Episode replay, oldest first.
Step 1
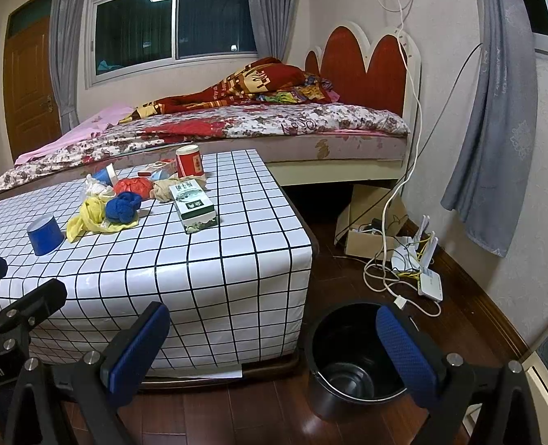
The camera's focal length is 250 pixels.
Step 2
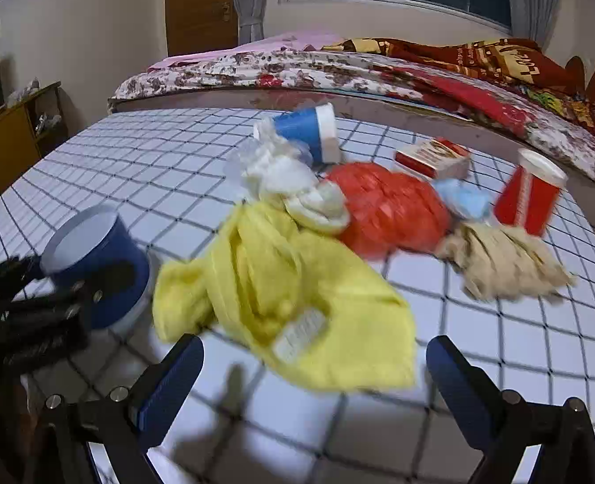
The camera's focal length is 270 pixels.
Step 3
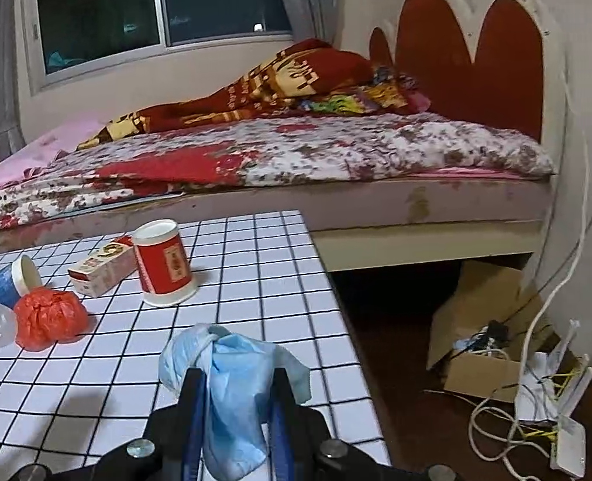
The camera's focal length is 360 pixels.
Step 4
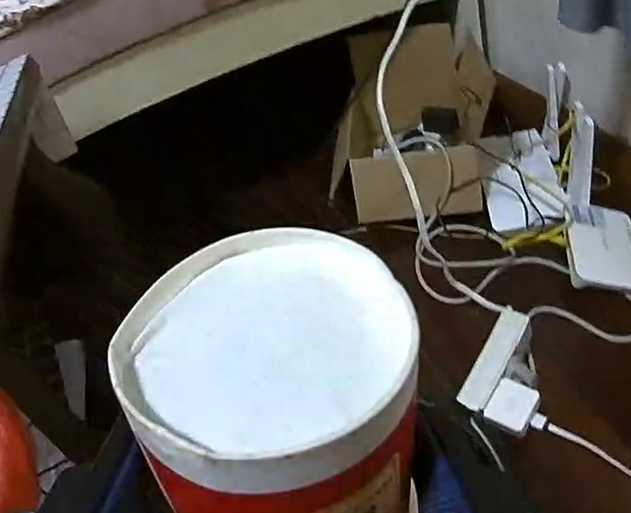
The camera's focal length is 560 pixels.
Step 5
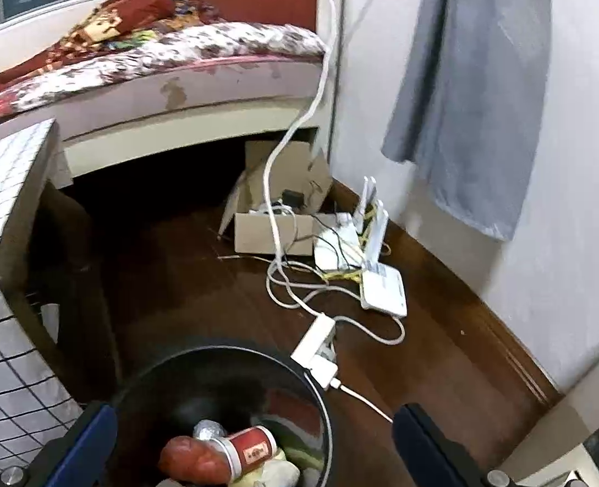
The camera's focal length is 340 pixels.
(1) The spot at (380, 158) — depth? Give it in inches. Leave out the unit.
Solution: 35.4
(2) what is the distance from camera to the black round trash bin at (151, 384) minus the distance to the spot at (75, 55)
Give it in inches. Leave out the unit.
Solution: -30.1
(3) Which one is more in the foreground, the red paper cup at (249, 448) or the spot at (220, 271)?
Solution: red paper cup at (249, 448)
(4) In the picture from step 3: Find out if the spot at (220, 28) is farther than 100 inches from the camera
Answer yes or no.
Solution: no
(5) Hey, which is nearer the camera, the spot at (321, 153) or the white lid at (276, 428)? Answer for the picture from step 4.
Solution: white lid at (276, 428)
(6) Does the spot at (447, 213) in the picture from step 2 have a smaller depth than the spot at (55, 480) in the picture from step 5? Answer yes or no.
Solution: no
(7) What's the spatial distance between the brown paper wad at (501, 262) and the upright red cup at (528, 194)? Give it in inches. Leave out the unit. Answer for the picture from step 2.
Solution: 3.3
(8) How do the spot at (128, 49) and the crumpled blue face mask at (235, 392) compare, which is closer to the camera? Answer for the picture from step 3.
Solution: crumpled blue face mask at (235, 392)
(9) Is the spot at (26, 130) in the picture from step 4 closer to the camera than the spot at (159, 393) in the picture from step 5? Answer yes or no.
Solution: no
